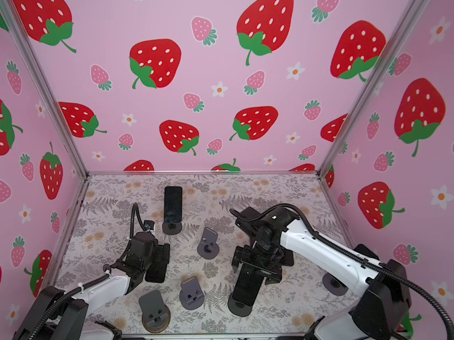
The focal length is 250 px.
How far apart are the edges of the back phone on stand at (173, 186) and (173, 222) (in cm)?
14.0
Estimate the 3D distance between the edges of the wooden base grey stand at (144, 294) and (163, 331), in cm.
15.9
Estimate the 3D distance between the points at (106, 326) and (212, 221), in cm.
55.8
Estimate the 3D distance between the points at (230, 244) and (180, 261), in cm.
20.9
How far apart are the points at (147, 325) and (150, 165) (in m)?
0.74
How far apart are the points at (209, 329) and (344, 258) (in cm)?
50.0
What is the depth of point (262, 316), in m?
0.82
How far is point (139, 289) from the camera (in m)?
0.88
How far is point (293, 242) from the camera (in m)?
0.53
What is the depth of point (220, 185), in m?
1.19
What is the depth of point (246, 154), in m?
1.19
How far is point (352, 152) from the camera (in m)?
1.06
